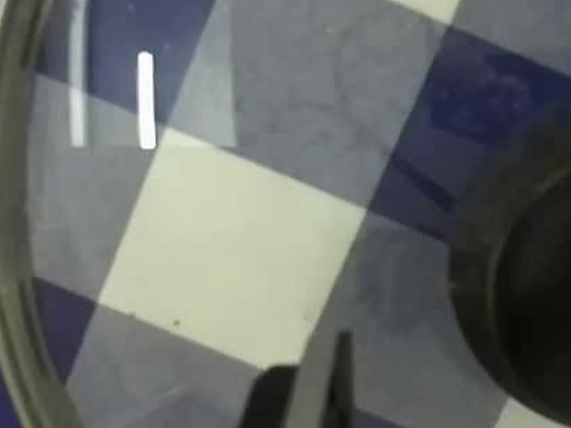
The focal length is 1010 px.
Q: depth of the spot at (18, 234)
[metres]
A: 0.223
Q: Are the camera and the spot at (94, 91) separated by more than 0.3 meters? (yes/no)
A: no
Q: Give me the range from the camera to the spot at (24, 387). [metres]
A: 0.226
